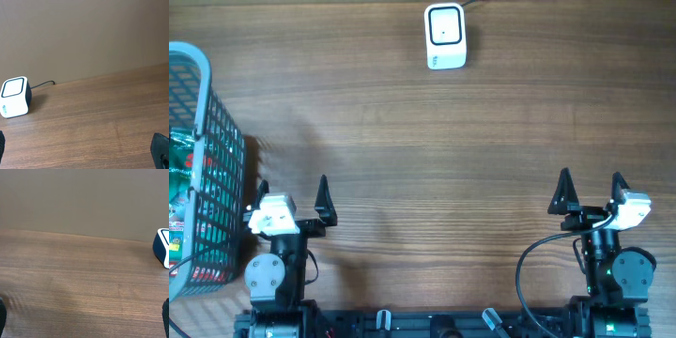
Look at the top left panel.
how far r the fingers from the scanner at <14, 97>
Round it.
Around 41 cm to the scanner at <14, 97>.
